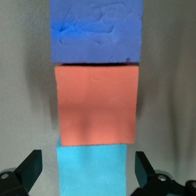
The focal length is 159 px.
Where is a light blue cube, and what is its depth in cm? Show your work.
Location: (91, 169)
Opposite edges: (58, 166), (125, 166)
Size in pixels = 125 - 58 = 67 px
Physical size ≈ 5.6 cm
Distance = focal length × physical size / size in pixels = 159 × 5.6 / 67 = 13.3 cm
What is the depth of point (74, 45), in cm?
10.6
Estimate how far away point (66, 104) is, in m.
0.116
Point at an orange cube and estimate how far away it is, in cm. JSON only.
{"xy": [96, 104], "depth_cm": 12.0}
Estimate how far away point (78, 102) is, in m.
0.117
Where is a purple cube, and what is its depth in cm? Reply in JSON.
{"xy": [96, 30], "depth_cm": 10.5}
